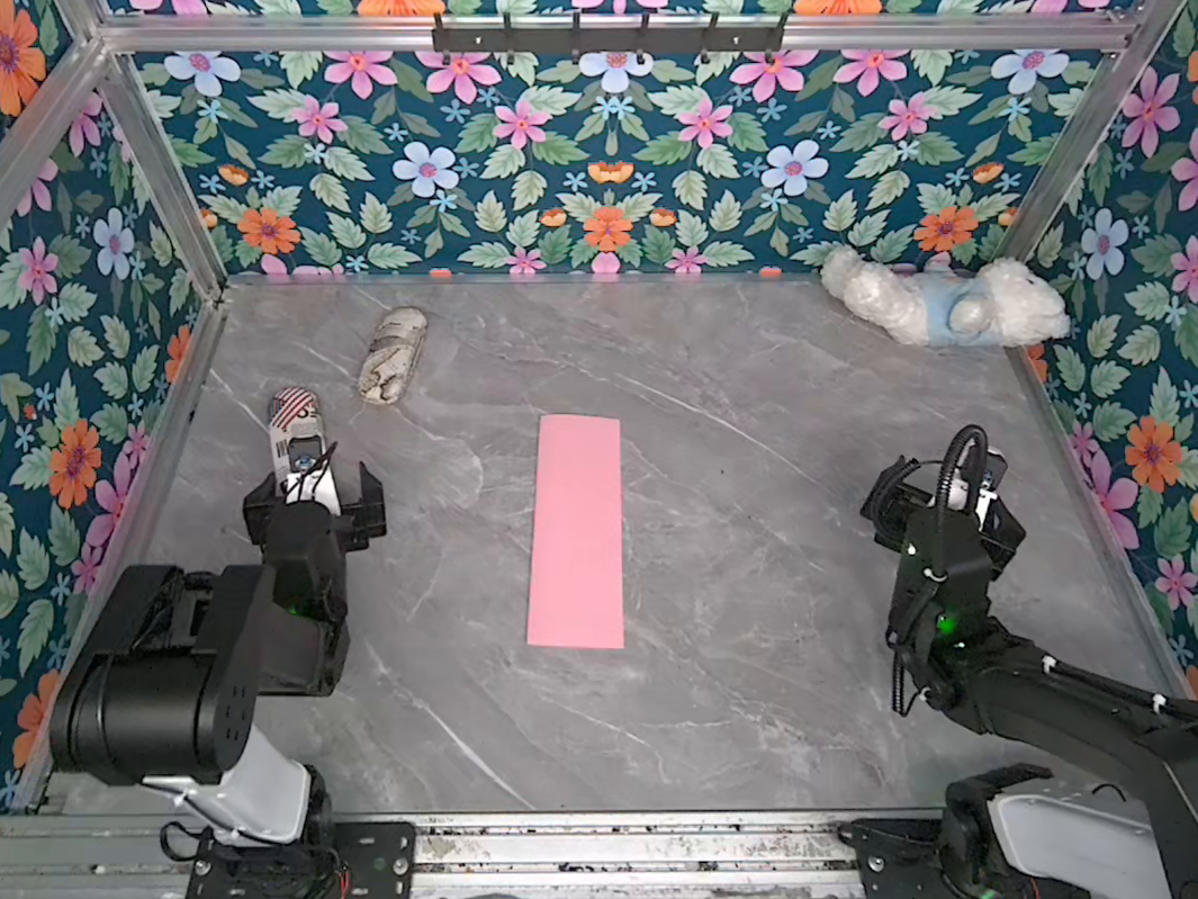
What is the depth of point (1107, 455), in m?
1.045
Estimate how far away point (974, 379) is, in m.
1.109
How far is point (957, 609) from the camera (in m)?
0.671
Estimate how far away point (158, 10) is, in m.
0.939
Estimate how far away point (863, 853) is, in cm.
75.0
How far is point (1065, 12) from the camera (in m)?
0.944
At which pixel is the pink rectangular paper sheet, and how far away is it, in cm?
(576, 591), 92.1 cm
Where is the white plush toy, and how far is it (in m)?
(998, 302), 1.073 m
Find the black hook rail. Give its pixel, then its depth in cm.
(577, 39), 94.8 cm
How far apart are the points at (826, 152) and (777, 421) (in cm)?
36.6
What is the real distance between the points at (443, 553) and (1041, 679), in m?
0.605
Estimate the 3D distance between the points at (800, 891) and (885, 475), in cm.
38.4
